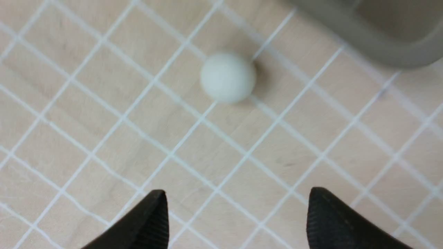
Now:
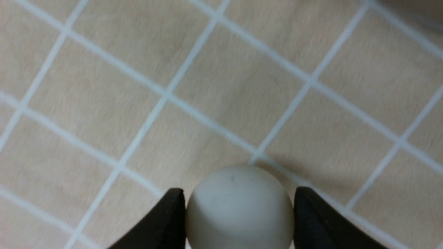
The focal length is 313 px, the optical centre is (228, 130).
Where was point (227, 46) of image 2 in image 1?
[224, 15]
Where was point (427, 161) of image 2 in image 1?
[326, 93]
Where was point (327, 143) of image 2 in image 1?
[273, 77]
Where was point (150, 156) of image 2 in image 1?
[174, 73]
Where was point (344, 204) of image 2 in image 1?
[279, 113]
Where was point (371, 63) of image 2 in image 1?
[301, 34]
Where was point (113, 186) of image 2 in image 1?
[151, 88]
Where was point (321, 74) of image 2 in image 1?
[273, 37]
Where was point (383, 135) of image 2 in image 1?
[304, 75]
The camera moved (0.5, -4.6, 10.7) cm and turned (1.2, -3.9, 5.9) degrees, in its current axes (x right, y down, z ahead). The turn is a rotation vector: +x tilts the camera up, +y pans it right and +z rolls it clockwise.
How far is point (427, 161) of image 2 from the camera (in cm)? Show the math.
Match in image 1: (326, 93)
Lens distortion: small
Without the rotation = (326, 93) rotated by (-1.2, 3.9, -5.9) degrees = (345, 88)
Disparity in x = 345 − 427 = -82 px
Pixels from centre = 345 − 228 = 117 px
Depth = (focal length × move right − pixels from centre × move ahead) ÷ disparity = (313 × 0.5 − 117 × 10.7) ÷ (-82) = (156.5 − 1251.9) ÷ (-82) = -1095.4 ÷ (-82) = 13.4 cm
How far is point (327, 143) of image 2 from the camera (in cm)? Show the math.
Match in image 1: (273, 77)
Lens distortion: small
Without the rotation = (273, 77) rotated by (-1.2, 3.9, -5.9) degrees = (289, 78)
Disparity in y = 78 − 143 = -65 px
Pixels from centre = 78 − 130 = -52 px
Depth = (focal length × move down − pixels from centre × move ahead) ÷ disparity = (313 × (-4.6) − (-52) × 10.7) ÷ (-65) = (-1439.8 − (-556.4)) ÷ (-65) = -883.4 ÷ (-65) = 13.6 cm
